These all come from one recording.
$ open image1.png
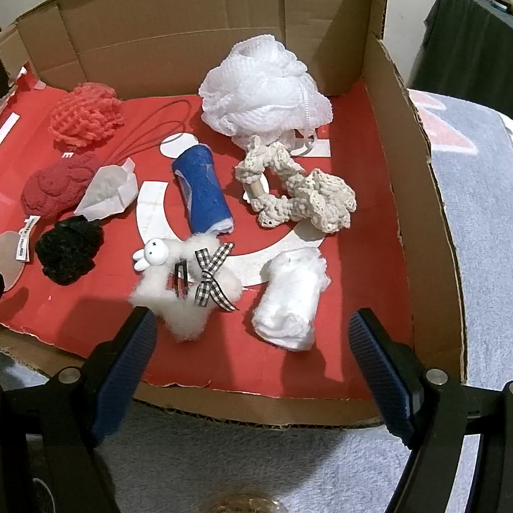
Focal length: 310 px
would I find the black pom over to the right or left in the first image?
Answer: Left.
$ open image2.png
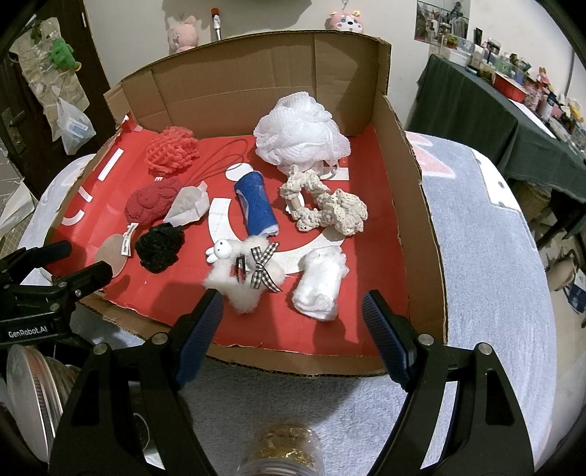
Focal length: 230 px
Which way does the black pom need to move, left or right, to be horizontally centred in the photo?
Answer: Right.
